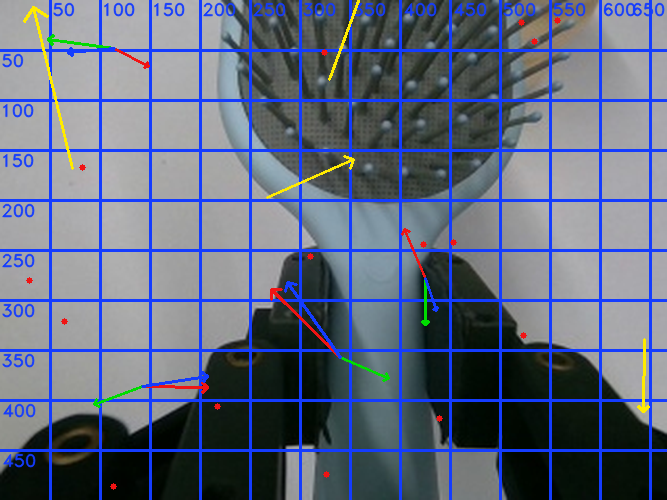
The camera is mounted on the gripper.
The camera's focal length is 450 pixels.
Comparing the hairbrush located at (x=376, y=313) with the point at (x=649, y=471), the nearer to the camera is the point at (x=649, y=471).
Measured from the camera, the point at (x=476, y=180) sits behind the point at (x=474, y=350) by 0.021m.
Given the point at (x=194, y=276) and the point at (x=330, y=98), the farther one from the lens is the point at (x=194, y=276).
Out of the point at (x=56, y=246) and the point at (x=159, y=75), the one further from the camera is the point at (x=159, y=75).
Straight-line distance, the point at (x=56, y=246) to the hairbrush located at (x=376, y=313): 0.194m.
